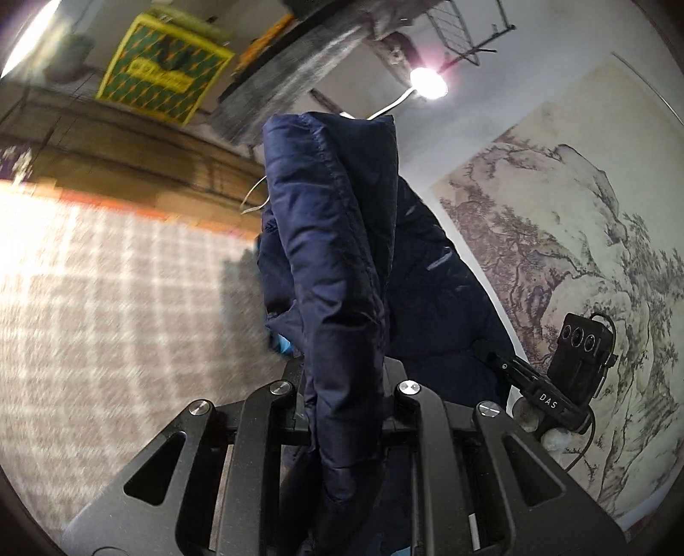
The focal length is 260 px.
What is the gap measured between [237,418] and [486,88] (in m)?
1.678

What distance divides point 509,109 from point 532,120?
5.56 inches

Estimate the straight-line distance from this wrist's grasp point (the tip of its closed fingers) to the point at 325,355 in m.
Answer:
0.062

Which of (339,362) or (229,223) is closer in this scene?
(339,362)

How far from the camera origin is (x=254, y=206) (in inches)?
44.77

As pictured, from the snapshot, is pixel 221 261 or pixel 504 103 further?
pixel 504 103

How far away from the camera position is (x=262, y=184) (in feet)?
4.222

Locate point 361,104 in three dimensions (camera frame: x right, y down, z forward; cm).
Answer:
(9.8, -94.2, 127.0)

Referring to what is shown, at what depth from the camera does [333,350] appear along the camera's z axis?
0.069 meters

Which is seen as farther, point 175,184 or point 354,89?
point 354,89

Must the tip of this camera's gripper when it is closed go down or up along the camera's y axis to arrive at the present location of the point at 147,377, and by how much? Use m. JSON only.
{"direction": "down", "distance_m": 0.081}

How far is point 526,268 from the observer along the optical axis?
89.5 centimetres

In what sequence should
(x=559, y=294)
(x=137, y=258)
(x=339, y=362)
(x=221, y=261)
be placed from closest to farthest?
1. (x=339, y=362)
2. (x=137, y=258)
3. (x=221, y=261)
4. (x=559, y=294)

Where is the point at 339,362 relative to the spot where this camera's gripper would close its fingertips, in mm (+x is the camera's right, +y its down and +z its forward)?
(-1, -10, -62)

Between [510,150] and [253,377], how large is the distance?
132.1 centimetres

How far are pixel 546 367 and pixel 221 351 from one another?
44.38 inches

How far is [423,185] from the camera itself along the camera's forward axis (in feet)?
4.057

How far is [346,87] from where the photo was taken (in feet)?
3.690

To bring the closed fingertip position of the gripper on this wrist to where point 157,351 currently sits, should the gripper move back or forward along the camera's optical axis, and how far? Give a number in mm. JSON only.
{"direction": "forward", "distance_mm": 110}

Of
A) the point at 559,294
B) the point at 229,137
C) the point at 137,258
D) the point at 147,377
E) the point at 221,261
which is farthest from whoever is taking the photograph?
the point at 559,294

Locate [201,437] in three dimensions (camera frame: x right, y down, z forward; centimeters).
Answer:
(-3.8, 4.4, 5.2)

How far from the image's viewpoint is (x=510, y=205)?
0.960 metres

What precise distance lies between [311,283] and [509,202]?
118.9 cm

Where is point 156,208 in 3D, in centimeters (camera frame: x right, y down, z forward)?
(-61.8, -20.7, 68.9)

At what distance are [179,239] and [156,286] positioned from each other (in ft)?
0.326

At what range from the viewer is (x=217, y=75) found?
1.724 ft

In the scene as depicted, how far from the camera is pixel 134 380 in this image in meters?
0.198
